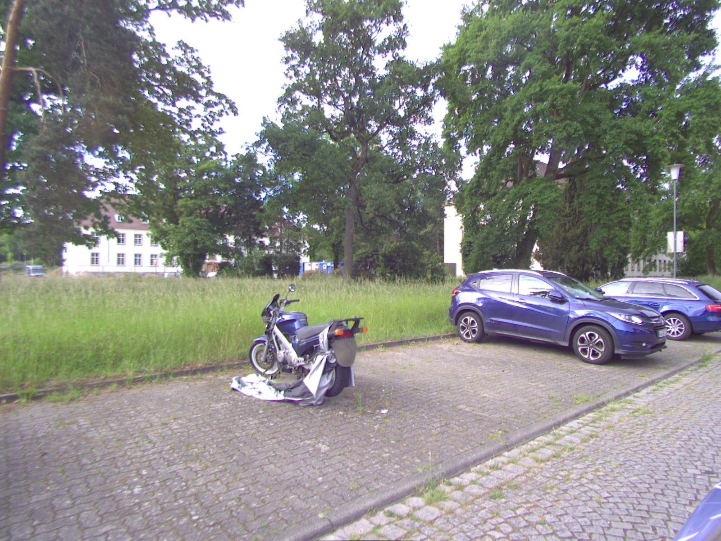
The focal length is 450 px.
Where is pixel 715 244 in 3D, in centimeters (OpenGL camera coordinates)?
(4166, 295, -5159)

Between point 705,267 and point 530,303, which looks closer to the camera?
point 530,303

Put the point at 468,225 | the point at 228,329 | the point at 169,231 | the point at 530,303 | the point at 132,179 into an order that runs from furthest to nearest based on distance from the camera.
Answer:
the point at 169,231, the point at 468,225, the point at 132,179, the point at 530,303, the point at 228,329

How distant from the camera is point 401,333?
957 cm

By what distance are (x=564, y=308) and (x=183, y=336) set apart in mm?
6640

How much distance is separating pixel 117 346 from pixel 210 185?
1745 inches

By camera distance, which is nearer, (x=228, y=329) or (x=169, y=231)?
(x=228, y=329)

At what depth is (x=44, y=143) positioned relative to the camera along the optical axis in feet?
56.5

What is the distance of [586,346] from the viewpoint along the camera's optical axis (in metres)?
7.85

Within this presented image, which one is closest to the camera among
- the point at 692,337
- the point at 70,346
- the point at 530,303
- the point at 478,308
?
the point at 70,346

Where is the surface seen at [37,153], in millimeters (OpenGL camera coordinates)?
(-11853, 4154, -16628)

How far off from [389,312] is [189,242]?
40035 millimetres

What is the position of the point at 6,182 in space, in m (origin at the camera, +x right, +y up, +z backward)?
(-16.48, 3.97, -21.21)

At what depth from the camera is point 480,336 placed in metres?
9.53

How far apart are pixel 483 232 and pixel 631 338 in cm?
2426

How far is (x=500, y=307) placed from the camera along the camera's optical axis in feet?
30.1

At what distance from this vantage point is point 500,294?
9.20m

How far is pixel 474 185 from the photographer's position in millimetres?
33987

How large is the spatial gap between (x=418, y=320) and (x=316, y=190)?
17.8 meters

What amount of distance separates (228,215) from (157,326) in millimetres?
43390

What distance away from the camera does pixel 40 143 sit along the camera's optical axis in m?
17.3

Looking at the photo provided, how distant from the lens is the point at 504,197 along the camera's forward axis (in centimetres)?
3074

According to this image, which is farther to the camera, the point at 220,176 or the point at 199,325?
the point at 220,176
